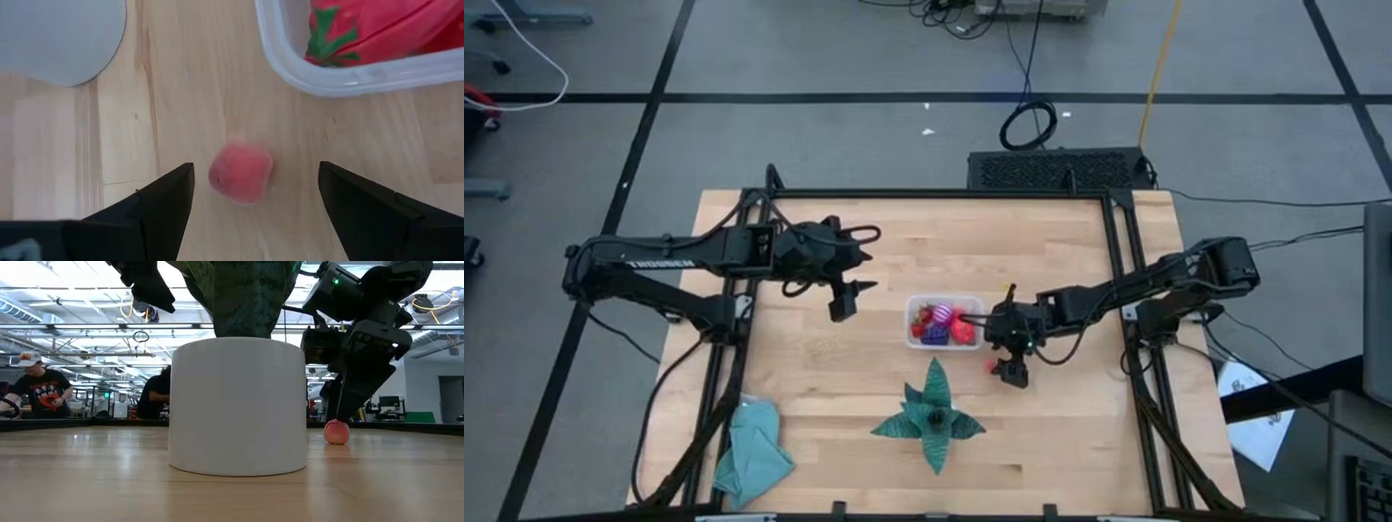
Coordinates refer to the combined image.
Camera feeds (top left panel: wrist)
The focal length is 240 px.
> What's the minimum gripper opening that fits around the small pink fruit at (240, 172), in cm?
2.8
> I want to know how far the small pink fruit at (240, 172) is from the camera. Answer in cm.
10.7
